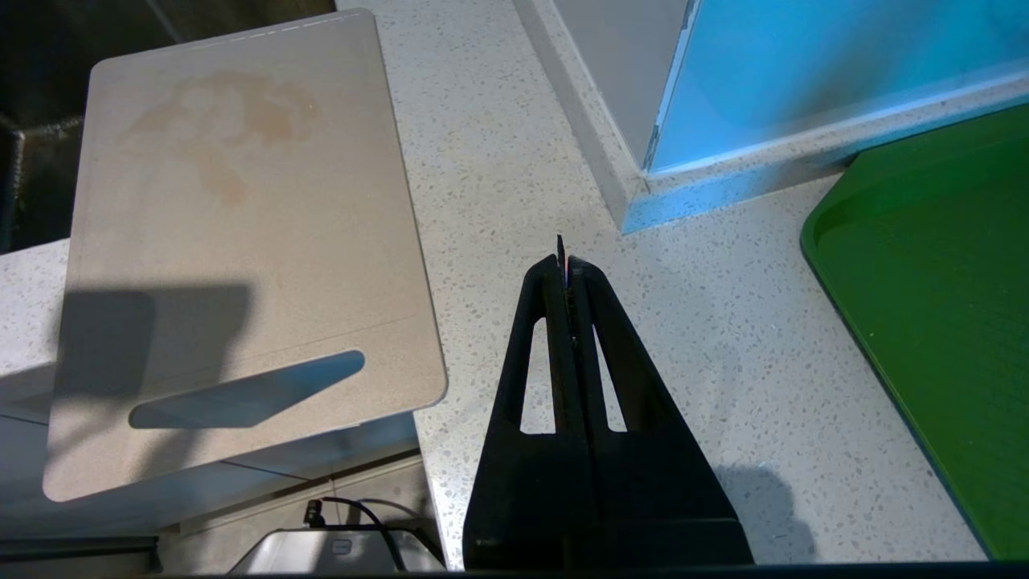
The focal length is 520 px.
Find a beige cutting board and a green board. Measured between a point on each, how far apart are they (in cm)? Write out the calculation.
Beige cutting board: pixel (234, 242), depth: about 38.2 cm
Green board: pixel (932, 322), depth: about 33.9 cm
Gap in the image plane: about 49.1 cm
Depth gap = 38.2 - 33.9 = 4.3 cm
Total distance = sqrt(gap in the image plane^2 + depth gap^2) = sqrt(49.1^2 + 4.3^2) = 49.3 cm
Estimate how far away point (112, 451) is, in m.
0.32
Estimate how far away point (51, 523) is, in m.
0.75
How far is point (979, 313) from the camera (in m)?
0.34
